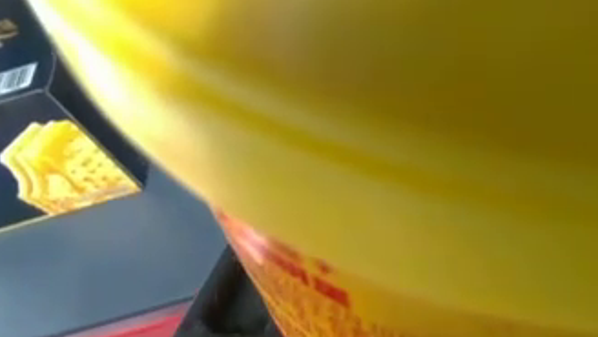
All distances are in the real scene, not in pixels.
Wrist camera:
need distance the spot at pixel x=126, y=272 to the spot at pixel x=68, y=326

1.7 inches

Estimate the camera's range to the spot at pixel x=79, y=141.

14.9 inches

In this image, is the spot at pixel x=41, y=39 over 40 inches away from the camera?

No

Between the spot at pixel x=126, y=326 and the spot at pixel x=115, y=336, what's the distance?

0.3 inches

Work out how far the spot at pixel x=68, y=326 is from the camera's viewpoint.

14.8 inches

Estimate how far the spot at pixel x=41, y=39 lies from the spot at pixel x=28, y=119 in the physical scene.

6.0 inches

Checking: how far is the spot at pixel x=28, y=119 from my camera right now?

14.3 inches

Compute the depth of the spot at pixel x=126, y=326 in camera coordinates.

14.4 inches

